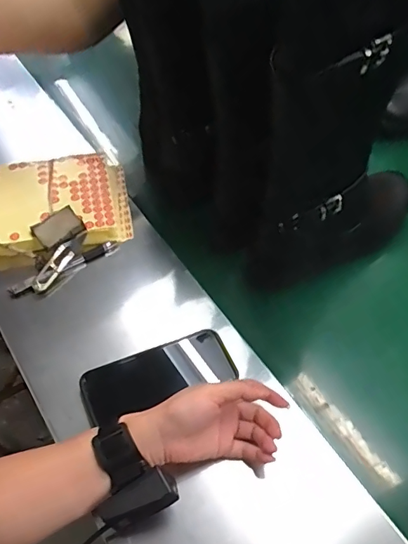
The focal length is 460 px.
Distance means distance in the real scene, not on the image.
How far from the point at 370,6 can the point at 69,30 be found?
0.57 meters

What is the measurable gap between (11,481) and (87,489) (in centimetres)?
7.1

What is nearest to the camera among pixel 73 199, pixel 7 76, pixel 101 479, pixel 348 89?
pixel 101 479

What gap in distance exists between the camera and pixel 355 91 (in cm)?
48.4

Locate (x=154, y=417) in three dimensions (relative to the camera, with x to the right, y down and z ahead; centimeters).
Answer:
(-4.6, 13.6, 40.6)

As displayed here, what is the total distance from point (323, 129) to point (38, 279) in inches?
14.24

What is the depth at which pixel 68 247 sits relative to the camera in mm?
616

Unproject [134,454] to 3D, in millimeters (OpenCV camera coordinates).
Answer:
(-64, 168, 395)

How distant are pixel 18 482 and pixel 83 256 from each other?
31.1 centimetres

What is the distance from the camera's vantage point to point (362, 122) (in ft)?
1.75

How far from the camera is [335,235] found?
1.957 feet

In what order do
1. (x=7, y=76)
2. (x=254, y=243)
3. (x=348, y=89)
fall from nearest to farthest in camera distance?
(x=348, y=89) → (x=254, y=243) → (x=7, y=76)

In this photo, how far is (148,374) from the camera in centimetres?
53.0

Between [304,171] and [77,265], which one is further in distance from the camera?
[77,265]

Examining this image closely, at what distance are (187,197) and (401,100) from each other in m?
0.39

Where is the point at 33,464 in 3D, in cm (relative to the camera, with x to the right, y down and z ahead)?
(-16.0, 18.0, 39.6)

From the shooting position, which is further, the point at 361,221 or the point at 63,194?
the point at 63,194

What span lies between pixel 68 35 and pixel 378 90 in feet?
1.79

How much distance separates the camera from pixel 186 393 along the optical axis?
1.376ft

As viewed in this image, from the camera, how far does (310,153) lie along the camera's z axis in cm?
53.0

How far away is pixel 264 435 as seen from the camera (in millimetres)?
434

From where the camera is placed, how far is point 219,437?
0.43 metres
